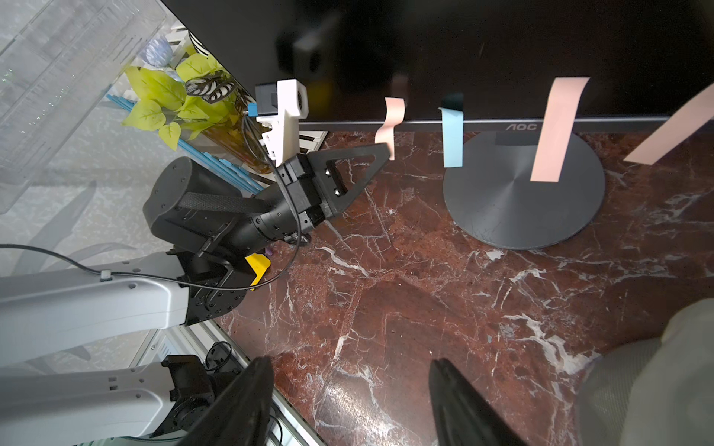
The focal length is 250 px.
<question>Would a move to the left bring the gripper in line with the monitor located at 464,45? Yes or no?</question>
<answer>no</answer>
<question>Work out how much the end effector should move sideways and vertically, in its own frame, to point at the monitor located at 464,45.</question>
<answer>right: 3.2 inches; up: 4.5 inches</answer>
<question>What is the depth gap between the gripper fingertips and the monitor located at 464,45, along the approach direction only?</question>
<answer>approximately 6.1 inches</answer>
